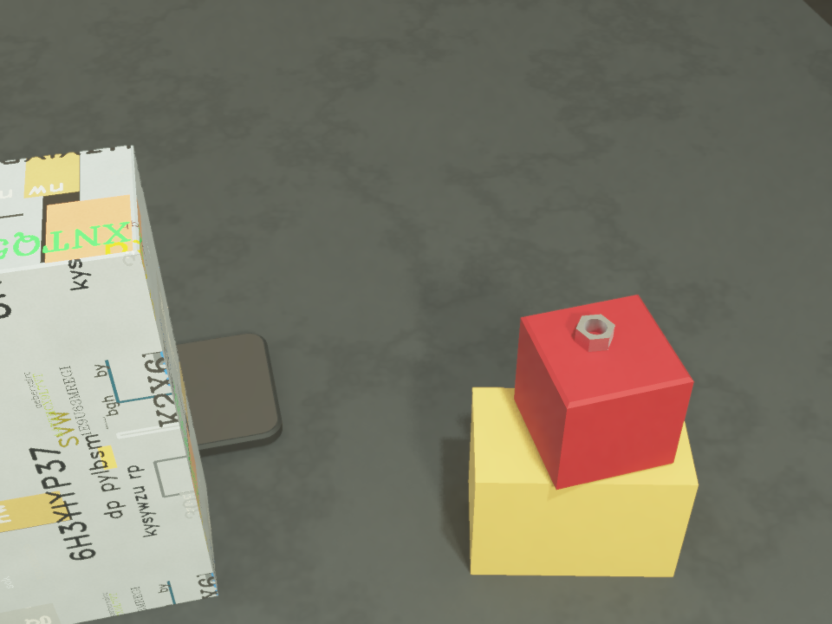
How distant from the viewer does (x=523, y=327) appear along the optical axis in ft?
1.380

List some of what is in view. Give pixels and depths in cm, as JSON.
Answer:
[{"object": "block", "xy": [571, 517], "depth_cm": 43.8}]

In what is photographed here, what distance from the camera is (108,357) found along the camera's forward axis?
1.169 ft

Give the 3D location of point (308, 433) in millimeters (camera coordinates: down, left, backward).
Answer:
(59, 52, -525)

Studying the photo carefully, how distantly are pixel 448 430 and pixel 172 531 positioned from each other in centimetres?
15.3

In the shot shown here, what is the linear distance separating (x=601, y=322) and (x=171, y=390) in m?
0.159

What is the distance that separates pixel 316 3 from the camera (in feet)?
2.781

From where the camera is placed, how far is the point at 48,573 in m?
0.423

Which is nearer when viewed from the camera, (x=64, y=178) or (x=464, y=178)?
(x=64, y=178)

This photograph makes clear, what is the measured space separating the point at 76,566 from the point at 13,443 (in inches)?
2.96

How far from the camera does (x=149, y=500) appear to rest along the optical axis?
40.8 cm

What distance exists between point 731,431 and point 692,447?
0.023 metres

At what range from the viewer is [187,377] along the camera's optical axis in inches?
21.30

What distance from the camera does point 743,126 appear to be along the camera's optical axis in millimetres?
718

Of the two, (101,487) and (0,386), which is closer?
(0,386)

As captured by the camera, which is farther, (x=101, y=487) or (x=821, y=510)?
(x=821, y=510)

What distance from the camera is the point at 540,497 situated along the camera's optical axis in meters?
0.429

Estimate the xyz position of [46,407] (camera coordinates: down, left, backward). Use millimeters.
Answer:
(32, 124, -365)
